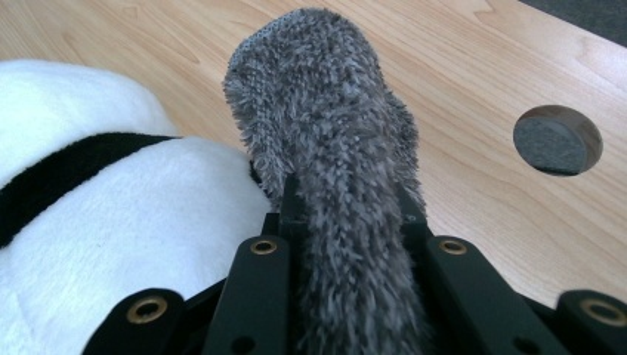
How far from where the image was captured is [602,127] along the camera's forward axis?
20.0 cm

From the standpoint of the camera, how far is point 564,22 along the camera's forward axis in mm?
227

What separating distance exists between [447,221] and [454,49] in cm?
12.8

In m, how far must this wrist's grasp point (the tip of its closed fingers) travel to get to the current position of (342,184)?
0.033

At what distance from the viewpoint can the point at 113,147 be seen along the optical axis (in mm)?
139

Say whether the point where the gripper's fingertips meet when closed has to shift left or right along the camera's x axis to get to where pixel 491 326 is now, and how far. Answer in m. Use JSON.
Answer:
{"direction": "right", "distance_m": 0.020}

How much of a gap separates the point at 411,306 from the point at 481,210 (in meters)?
0.154

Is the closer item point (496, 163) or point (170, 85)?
point (496, 163)

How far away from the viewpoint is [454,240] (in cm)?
7.8

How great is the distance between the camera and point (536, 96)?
0.213 metres

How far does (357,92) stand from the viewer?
0.094m

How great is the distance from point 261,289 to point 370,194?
0.111 feet

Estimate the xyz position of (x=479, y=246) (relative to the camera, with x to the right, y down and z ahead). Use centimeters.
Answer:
(10.0, 4.0, 18.9)

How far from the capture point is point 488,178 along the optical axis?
0.659 feet

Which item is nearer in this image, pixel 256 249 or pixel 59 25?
pixel 256 249

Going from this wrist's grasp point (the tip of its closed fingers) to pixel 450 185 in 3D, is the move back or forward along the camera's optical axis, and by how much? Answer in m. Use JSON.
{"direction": "forward", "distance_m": 0.091}

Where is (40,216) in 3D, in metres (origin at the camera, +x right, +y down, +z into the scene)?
(-0.098, 0.014, 0.115)

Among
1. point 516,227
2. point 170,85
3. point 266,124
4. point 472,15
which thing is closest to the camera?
point 266,124

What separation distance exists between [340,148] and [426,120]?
0.155 metres

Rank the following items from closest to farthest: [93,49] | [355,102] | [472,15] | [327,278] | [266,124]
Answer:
1. [327,278]
2. [355,102]
3. [266,124]
4. [472,15]
5. [93,49]

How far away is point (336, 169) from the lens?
0.083 m

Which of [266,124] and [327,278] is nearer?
[327,278]

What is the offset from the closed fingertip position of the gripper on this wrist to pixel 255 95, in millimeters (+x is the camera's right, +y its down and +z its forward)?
(-32, -41, 15)

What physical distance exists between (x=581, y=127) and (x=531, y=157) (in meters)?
0.041

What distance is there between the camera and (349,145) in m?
0.085

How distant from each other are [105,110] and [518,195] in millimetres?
233

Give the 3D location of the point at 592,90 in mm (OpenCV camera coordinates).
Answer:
(184, -57, 209)
